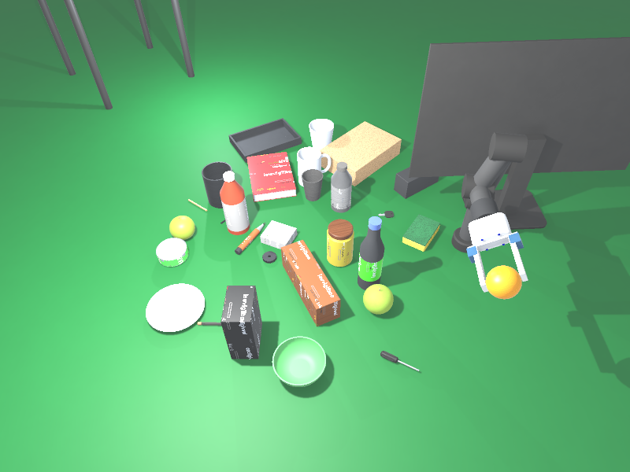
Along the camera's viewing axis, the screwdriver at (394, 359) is 1.08 m out.
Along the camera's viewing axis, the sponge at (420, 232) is 1.34 m out.
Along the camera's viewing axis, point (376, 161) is 1.55 m out.
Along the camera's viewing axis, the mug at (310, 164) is 1.45 m out.
